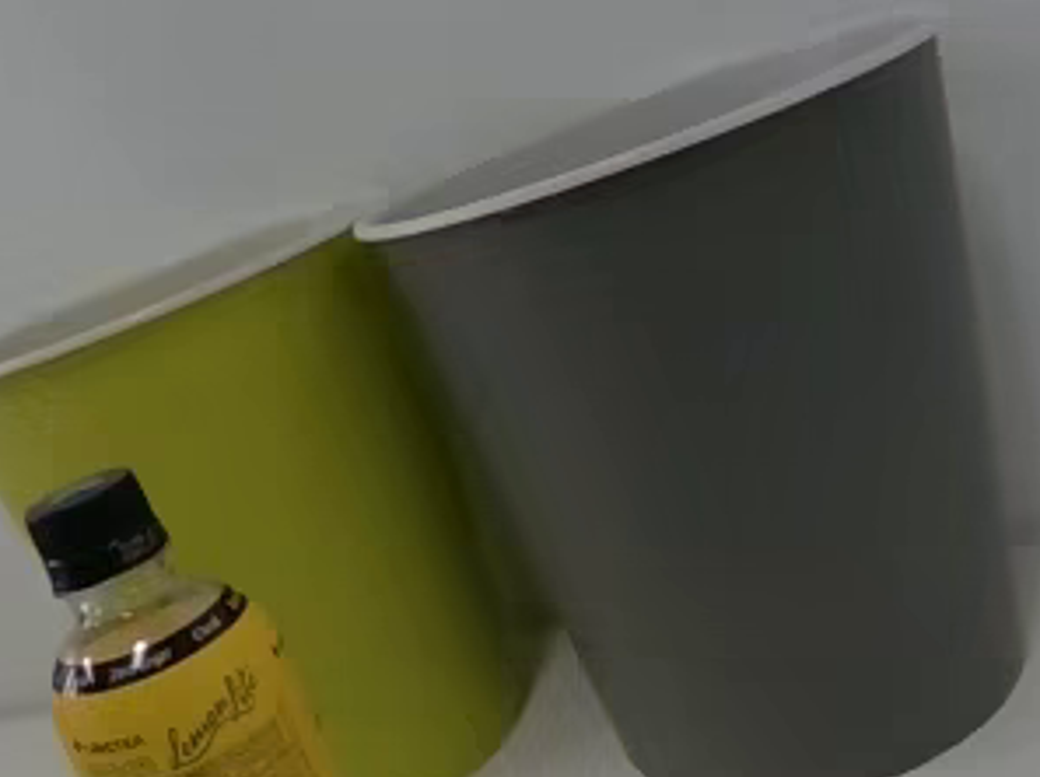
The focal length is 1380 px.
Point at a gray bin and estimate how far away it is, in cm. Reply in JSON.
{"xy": [740, 400], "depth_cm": 41.3}
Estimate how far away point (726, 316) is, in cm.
40.0
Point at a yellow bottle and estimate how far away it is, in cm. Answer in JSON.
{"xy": [190, 729], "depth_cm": 33.8}
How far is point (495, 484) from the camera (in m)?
0.492
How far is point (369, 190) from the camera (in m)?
0.615
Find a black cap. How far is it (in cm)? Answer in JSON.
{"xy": [103, 526], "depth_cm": 34.0}
